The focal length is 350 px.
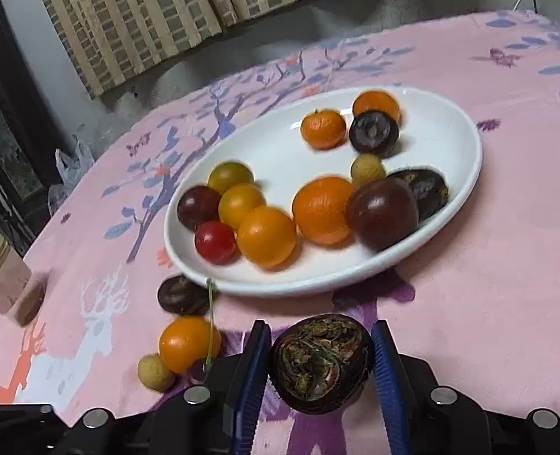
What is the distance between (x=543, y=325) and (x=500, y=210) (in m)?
0.085

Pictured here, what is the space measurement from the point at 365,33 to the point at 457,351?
1.065m

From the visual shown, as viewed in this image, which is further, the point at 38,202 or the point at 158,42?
the point at 38,202

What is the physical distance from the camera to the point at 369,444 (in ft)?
0.426

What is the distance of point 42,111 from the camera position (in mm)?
1342

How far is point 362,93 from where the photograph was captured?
30.3 cm

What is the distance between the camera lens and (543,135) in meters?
0.213

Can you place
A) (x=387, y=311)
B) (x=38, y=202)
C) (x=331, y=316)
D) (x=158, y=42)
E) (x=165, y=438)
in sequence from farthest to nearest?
1. (x=38, y=202)
2. (x=158, y=42)
3. (x=387, y=311)
4. (x=331, y=316)
5. (x=165, y=438)

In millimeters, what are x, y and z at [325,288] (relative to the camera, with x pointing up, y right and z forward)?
(-32, 23, 178)

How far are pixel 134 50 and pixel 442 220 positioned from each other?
1.286 metres

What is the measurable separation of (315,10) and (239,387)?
1.117m

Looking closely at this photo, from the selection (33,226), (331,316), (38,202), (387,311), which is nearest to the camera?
(331,316)

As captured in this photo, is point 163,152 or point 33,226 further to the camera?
point 33,226

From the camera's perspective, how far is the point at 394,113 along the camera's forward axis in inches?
11.25

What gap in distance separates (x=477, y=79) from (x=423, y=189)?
0.798 ft

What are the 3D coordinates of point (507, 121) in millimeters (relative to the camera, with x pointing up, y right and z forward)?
(96, 195, 244)

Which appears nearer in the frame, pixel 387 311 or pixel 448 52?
pixel 387 311

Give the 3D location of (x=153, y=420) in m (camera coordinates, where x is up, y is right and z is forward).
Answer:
(-0.045, -0.031, 0.069)

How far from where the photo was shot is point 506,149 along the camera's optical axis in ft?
0.725

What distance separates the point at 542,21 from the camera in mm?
380

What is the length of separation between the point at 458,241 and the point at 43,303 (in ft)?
1.471

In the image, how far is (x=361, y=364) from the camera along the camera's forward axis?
106 millimetres

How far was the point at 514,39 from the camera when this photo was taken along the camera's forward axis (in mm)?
374
